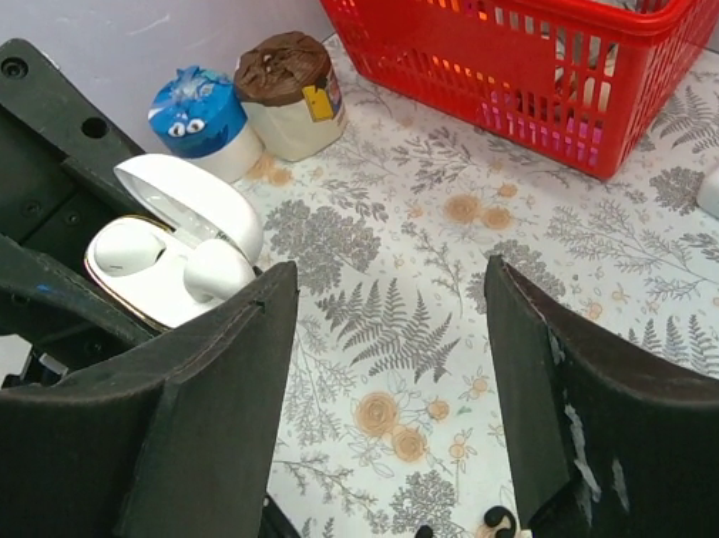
Measured at the fingertips, my distance to the white earbud at (217, 271) is 0.045 meters.
With respect to the fingers, the charging case at (201, 207) is located on the left.
For the fingertips to be even with the charging case at (201, 207), the arm must advance 0.012 meters.
